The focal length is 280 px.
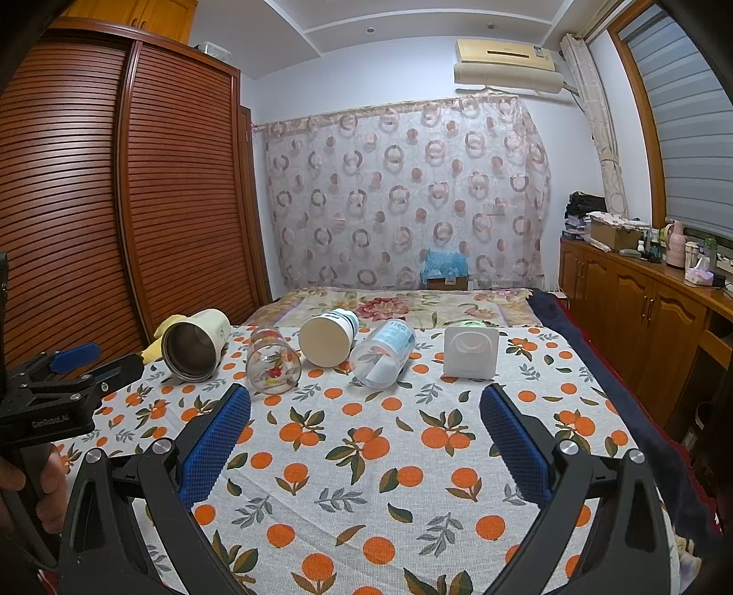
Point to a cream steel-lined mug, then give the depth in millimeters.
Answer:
(195, 348), 401 millimeters

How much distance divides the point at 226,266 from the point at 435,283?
1.409 metres

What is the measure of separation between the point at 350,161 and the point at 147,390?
2.162m

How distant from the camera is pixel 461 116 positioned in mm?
1705

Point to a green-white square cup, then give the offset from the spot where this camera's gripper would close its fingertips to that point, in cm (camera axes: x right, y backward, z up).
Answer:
(471, 351), offset (12.0, -17.4, -1.2)

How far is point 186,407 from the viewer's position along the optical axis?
291 mm

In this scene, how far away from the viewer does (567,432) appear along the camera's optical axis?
195 millimetres

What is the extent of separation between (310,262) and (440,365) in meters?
2.177

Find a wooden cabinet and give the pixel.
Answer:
[642, 311]

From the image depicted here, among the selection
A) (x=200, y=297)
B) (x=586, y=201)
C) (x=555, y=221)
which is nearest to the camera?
(x=200, y=297)

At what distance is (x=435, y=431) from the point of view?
0.783 ft

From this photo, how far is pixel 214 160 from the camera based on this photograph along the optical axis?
1069 millimetres

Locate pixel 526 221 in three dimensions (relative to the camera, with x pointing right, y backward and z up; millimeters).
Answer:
(1239, -1831, 676)

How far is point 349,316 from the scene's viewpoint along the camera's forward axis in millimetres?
411

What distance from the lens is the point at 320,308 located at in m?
1.386

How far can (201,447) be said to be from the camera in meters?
0.068

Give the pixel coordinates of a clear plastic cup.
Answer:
(383, 353)

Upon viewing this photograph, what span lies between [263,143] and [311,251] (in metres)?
1.125

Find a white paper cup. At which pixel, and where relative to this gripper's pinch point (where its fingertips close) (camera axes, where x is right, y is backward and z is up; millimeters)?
(328, 339), offset (-48, -230, -2)

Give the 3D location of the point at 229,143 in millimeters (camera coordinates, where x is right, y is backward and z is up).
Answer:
(-700, -1149, 855)

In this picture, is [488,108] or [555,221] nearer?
[488,108]

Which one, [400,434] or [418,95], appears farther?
[418,95]
